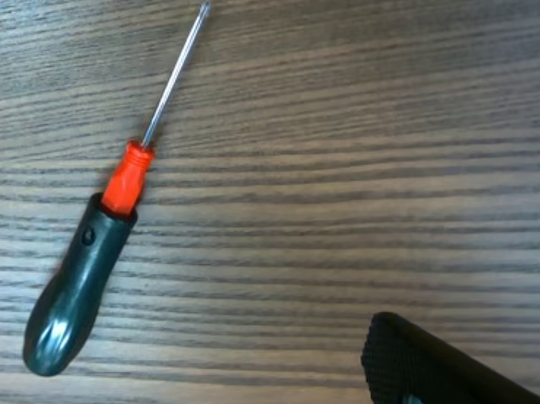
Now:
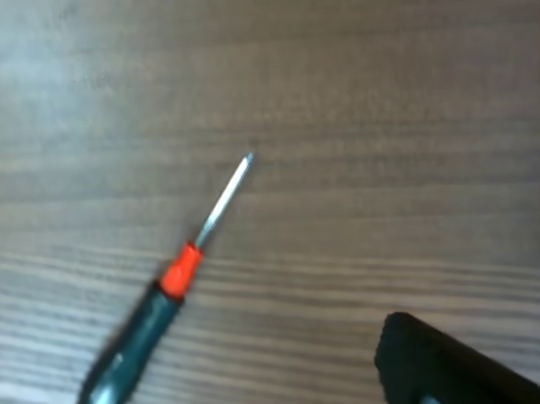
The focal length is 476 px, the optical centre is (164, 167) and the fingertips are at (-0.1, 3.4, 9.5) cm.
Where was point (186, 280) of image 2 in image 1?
[134, 192]
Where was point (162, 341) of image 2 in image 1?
[118, 267]
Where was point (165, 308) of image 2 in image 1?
[112, 230]
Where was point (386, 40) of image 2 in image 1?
out of view
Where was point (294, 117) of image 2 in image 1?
out of view
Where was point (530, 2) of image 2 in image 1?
out of view
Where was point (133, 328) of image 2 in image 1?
[77, 259]
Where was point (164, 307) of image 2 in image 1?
[110, 229]
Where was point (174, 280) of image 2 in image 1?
[118, 194]
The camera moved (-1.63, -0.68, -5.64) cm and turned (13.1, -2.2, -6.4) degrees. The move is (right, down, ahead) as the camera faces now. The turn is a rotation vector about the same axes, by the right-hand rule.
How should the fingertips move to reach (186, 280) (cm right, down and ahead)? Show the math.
Same point in image 1: (134, 192)
Lens distortion: small
With the camera's turn undone = (134, 192) rotated by (-13.1, 2.2, 6.4) degrees = (143, 301)
Parallax in x = 143 - 186 = -43 px
Pixels from centre = 143 - 164 = -21 px
Depth = (focal length · move right - pixels from centre · move ahead) / parallax = (476 · (-1.63) - (-21) · (-5.64)) / (-43) = (-775.88 - 118.44) / (-43) = -894.32 / (-43) = 20.8 cm
Right of the camera = (x - centre x) · depth / focal length = (186 - 164) · 20.8 / 476 = 1.0 cm
Down from the camera = (y - centre y) · depth / focal length = (280 - 167) · 20.8 / 476 = 4.9 cm
Offset = (right, down, depth) - fingertips = (1.0, 4.9, 20.8) - (-0.1, 3.4, 9.5) = (1.1, 1.5, 11.3) cm
Would the fingertips close on that exact spot? no
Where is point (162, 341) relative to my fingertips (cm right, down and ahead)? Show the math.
Same point in image 1: (118, 267)
Lens distortion: small
With the camera's turn undone = (118, 267) rotated by (-13.1, 2.2, 6.4) degrees = (116, 382)
Parallax in x = 116 - 162 = -46 px
Pixels from centre = 116 - 164 = -48 px
Depth = (focal length · move right - pixels from centre · move ahead) / parallax = (476 · (-1.63) - (-48) · (-5.64)) / (-46) = (-775.88 - 270.72) / (-46) = -1046.6 / (-46) = 22.8 cm
Right of the camera = (x - centre x) · depth / focal length = (162 - 164) · 22.8 / 476 = -0.1 cm
Down from the camera = (y - centre y) · depth / focal length = (341 - 167) · 22.8 / 476 = 8.3 cm
Offset = (right, down, depth) - fingertips = (-0.1, 8.3, 22.8) - (-0.1, 3.4, 9.5) = (0.0, 4.9, 13.3) cm
Would the fingertips close on that exact spot? no
